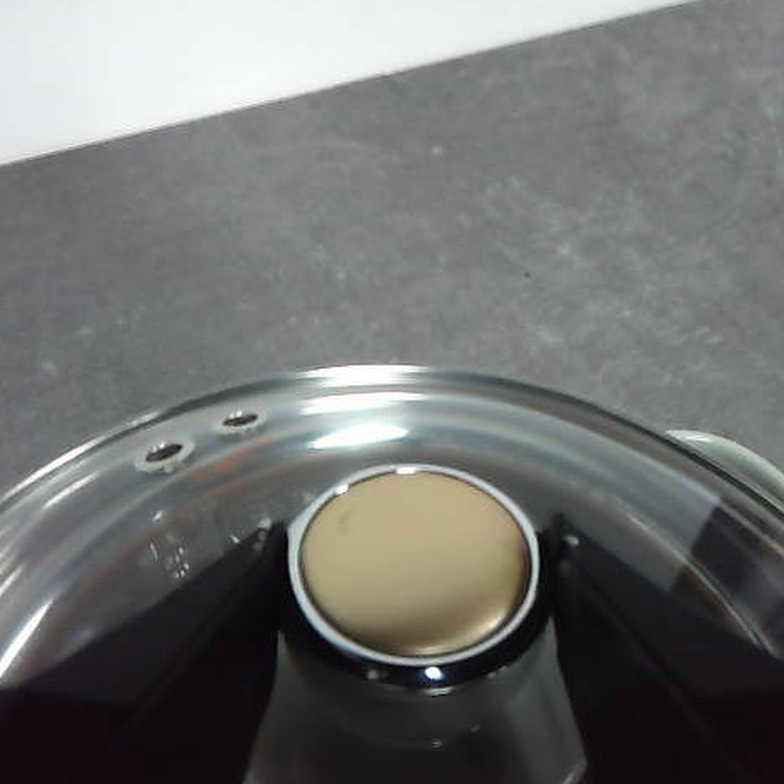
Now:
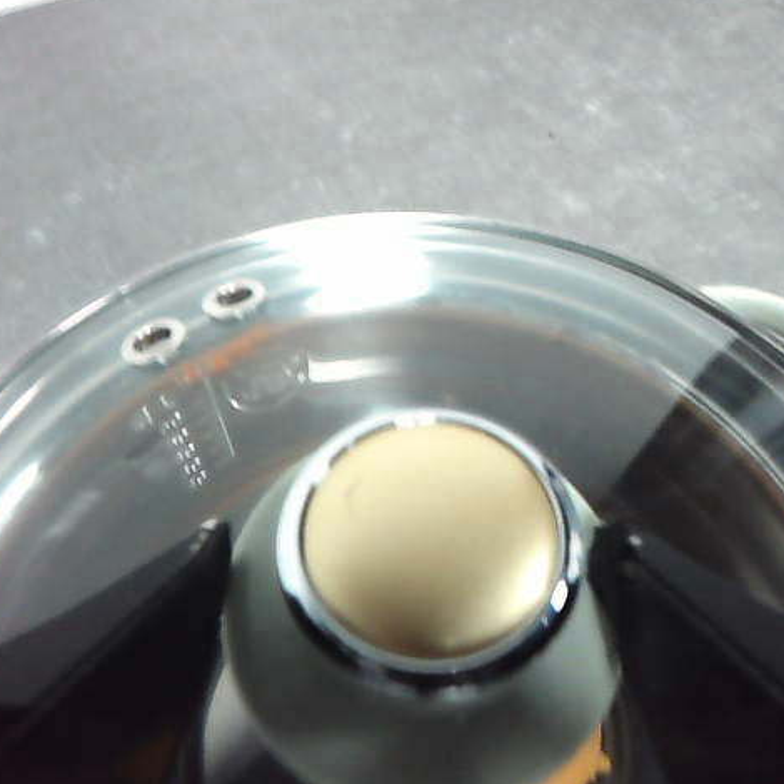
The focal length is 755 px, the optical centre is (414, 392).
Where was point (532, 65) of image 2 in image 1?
[510, 212]
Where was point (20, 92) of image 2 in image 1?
[40, 234]
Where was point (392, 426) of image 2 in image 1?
moved
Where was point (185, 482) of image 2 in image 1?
hidden
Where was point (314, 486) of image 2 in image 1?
moved
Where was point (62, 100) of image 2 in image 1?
[79, 242]
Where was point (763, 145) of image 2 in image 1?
[721, 284]
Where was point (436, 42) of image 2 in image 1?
[422, 191]
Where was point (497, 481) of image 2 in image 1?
moved
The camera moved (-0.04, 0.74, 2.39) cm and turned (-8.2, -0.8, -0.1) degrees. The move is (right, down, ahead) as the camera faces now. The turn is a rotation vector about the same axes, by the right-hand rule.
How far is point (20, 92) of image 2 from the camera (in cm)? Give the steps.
Match in image 1: (40, 234)
Lens distortion: small
Without the rotation = (40, 234) rotated by (8.2, 0.8, 0.1) degrees = (38, 118)
Shift in y = 118 - 92 = 26 px
Pixels from centre = 118 - 392 = -274 px
Depth = (focal length * move down - pixels from centre * move ahead) / shift = (755 * 0.74 - (-274) * 2.39) / 26 = (558.7 - (-654.86)) / 26 = 1213.56 / 26 = 46.7 cm
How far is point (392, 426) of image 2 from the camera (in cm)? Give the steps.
Match in image 1: it moved, so can't triangulate
Depth ~ 11.9 cm
